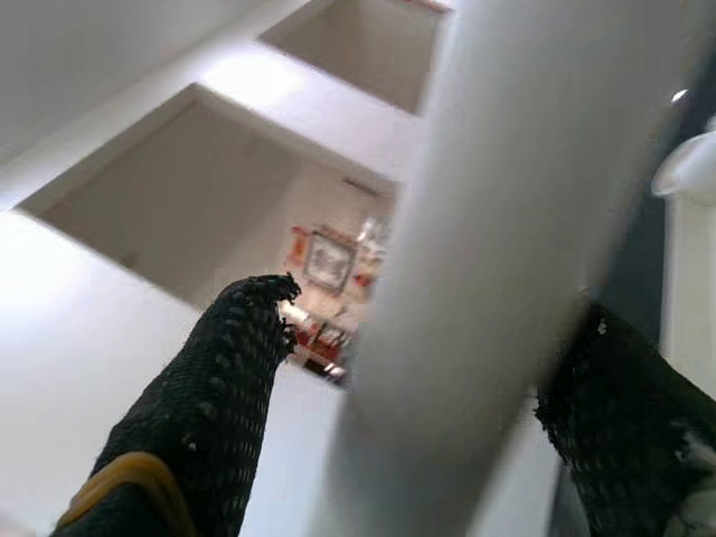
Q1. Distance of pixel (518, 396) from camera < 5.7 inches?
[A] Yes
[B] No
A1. [A]

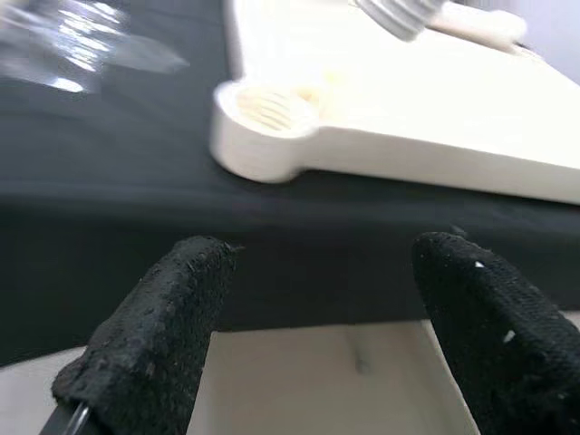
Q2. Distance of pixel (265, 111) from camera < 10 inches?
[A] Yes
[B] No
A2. [A]

